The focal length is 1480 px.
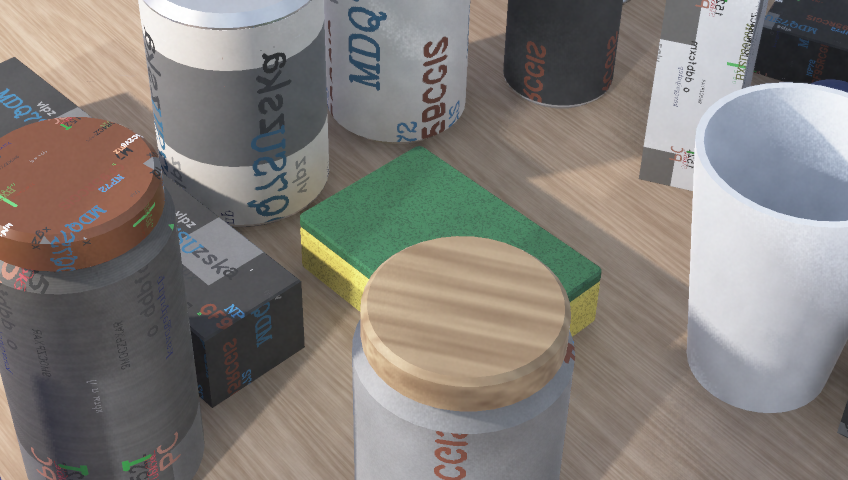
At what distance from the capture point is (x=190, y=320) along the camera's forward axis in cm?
54.3

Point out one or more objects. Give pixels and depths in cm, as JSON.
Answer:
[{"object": "jar", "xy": [94, 307], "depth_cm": 44.6}]

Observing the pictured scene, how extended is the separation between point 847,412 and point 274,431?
0.213m

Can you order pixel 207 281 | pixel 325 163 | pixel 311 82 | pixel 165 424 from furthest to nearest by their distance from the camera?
pixel 325 163 → pixel 311 82 → pixel 207 281 → pixel 165 424

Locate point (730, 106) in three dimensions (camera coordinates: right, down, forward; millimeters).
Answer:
(111, -48, 536)

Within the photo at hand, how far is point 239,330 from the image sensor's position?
1.799 ft

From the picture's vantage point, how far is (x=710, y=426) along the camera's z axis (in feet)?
1.839

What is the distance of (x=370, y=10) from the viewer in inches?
24.66

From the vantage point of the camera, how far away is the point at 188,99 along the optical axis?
0.590m

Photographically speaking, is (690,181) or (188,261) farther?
(690,181)

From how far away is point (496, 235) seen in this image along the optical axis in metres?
0.593

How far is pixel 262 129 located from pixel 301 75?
0.089ft

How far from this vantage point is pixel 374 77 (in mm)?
650

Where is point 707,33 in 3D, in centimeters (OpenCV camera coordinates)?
(11.6, -8.4, 60.4)

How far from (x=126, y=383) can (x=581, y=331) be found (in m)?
0.201

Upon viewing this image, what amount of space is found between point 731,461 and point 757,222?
104 millimetres

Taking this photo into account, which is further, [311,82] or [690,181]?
[690,181]

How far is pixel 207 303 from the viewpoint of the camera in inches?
21.64
